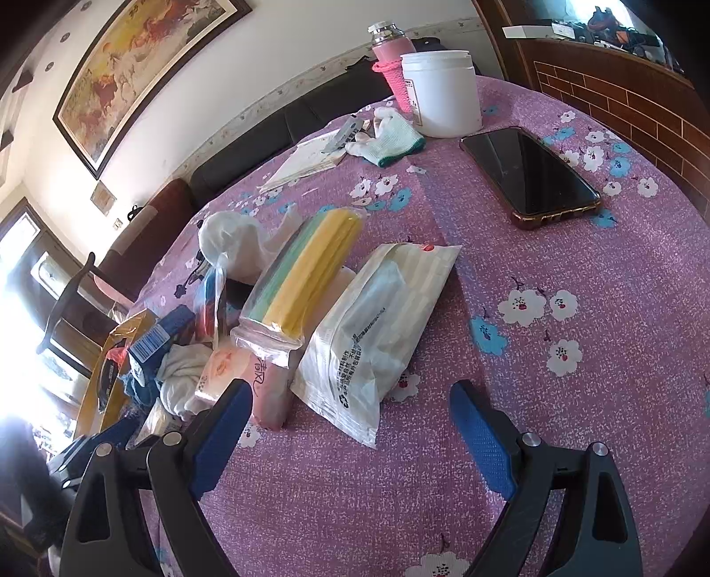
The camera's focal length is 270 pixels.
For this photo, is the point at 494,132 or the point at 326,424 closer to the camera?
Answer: the point at 326,424
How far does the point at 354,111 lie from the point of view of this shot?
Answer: ~1143 mm
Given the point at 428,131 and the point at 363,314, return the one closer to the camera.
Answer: the point at 363,314
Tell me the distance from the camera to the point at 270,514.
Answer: ~115 mm
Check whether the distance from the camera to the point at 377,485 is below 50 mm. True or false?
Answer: false
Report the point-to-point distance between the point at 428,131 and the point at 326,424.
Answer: ~314 mm
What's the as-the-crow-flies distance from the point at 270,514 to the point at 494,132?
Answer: ~379 mm
